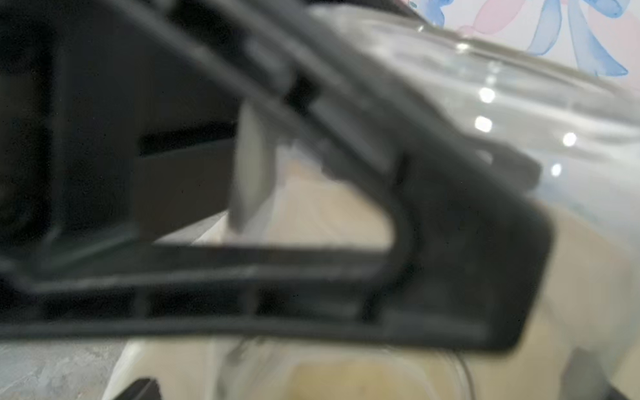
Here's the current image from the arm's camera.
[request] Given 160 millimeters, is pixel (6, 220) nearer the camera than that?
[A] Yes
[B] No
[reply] A
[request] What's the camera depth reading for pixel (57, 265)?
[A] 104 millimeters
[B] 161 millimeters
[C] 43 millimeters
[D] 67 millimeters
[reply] D
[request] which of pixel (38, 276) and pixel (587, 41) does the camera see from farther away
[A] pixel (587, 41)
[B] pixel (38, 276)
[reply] A
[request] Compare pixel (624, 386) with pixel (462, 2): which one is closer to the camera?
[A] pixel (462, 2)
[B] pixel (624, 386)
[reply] B
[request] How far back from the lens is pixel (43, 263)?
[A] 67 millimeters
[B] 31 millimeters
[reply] A
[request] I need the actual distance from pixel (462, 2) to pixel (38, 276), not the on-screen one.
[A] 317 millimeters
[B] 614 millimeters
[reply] B
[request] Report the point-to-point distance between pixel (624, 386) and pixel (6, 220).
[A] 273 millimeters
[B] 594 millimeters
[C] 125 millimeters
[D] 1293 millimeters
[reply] A
